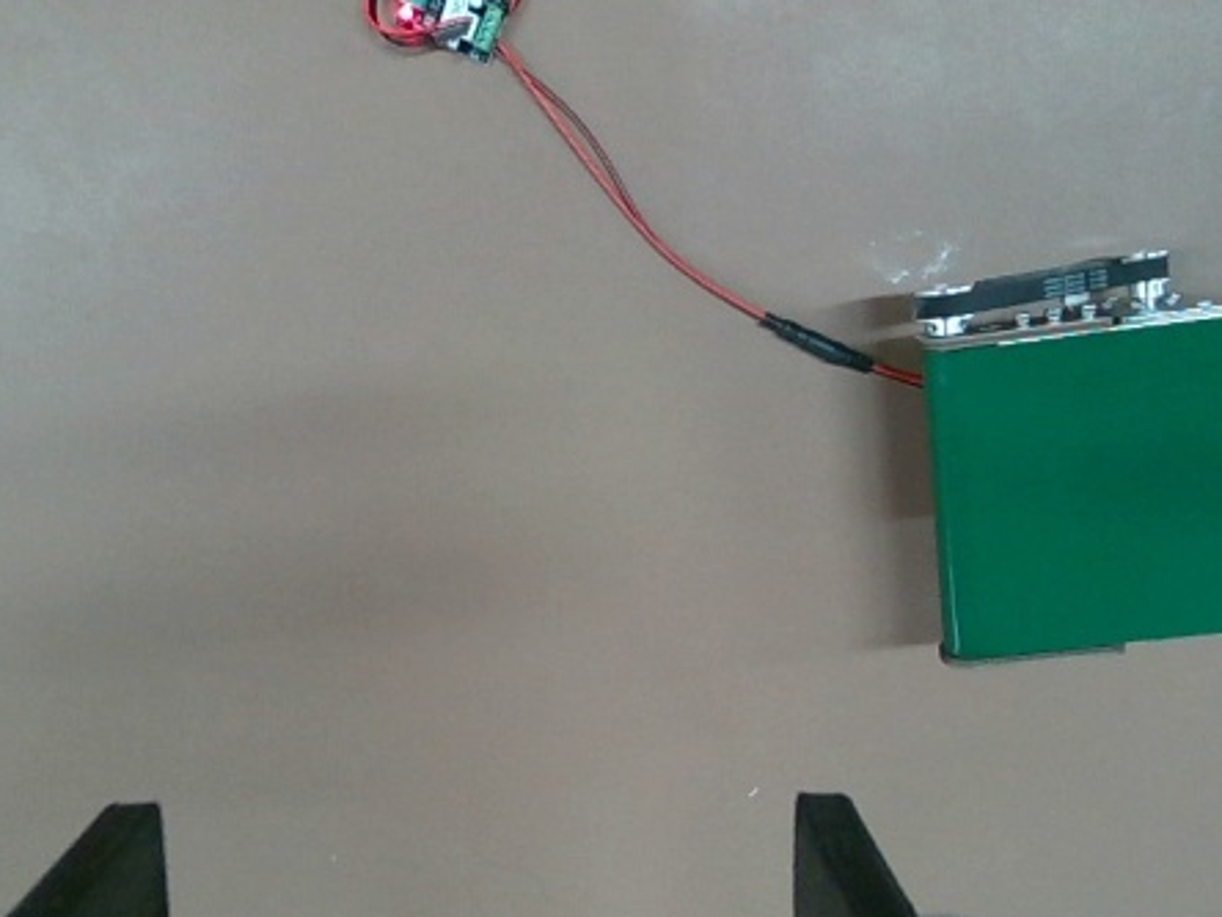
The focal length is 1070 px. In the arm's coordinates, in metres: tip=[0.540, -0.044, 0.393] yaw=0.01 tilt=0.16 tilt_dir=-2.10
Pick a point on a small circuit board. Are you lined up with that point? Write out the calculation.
Small circuit board: pixel (463, 6)
Spot straight below the gripper: (598, 364)
Gap right in the picture ≈ -0.063 m
Gap up in the picture ≈ 0.177 m
Picture right, in the arm's axes = (cos(yaw), sin(yaw)) = (cos(0.01), sin(0.01)) = (1.000, 0.010)
Picture up, in the arm's axes = (-sin(yaw), cos(yaw)) = (-0.010, 1.000)
Move = gap right · picture right + gap up · picture up = -0.063 · (1.000, 0.010) + 0.177 · (-0.010, 1.000) = (-0.065, 0.176) m
New position = tip + move = (0.540, -0.044) + (-0.065, 0.176) = (0.475, 0.132) m
Length of the move = √((-0.065)² + 0.176²) = 0.188 m
Lined up (within 0.02 m)? 0.188 ≥ 0.02, so no
